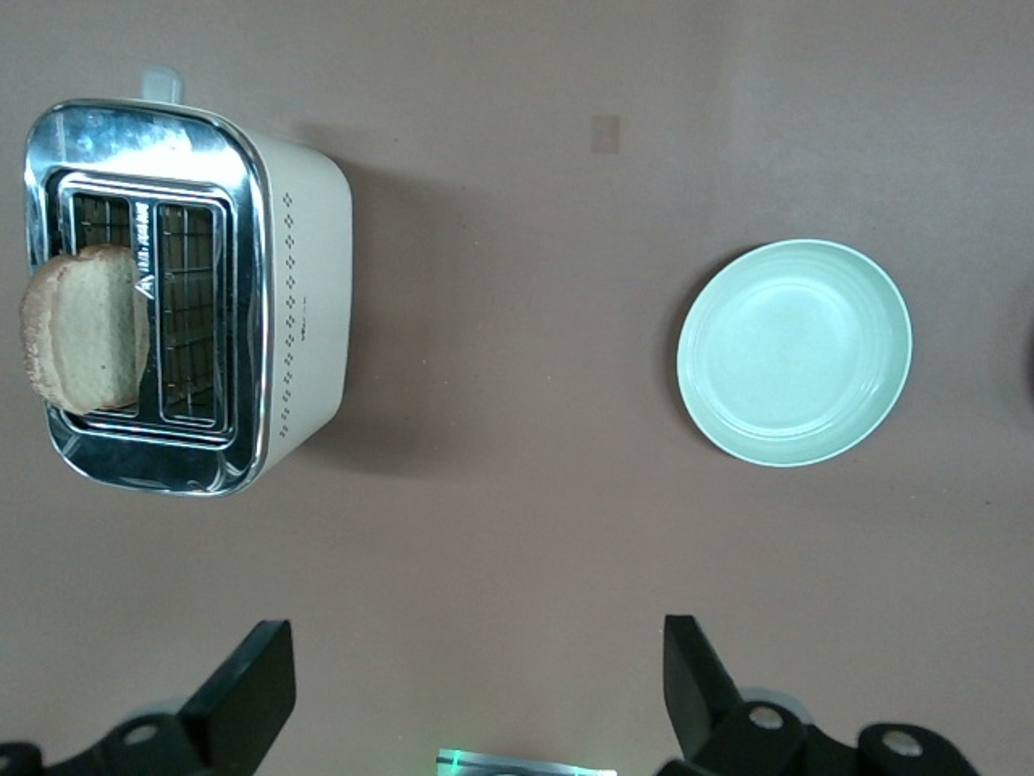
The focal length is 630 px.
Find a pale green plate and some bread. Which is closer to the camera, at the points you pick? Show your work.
Pale green plate: at (795, 343), depth ≈ 54.8 cm
Bread: at (84, 314), depth ≈ 37.1 cm
Comparison: 37.1 < 54.8
Closer to the camera: bread
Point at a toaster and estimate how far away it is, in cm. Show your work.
Location: (231, 217)
Edges: (188, 107), (188, 493)
Apparent size = 493 − 107 = 386 px
True size ≈ 24.4 cm
Depth = focal length × true size ÷ apparent size = 630 × 24.4 ÷ 386 = 39.8 cm
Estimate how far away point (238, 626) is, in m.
0.658
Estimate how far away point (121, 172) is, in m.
0.369
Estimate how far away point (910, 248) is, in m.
0.529
